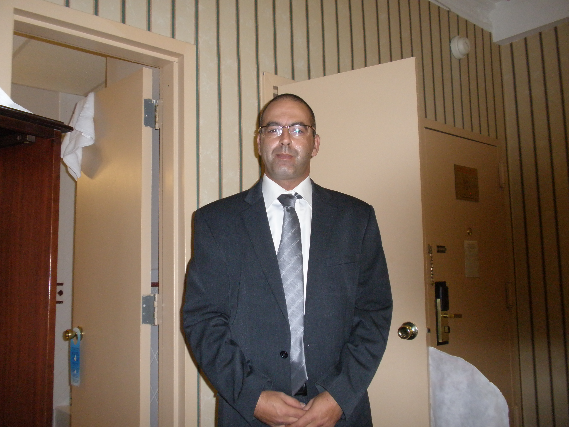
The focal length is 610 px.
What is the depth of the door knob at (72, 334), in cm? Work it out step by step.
Endpoints: (62, 334), (83, 332)
Real size ≈ 9.2 cm
Size in pixels = √((83 − 62)² + (334 − 332)²) = 21 px
Depth = focal length × real size / size in pixels = 610 × 9.2 / 21 = 267.2 cm
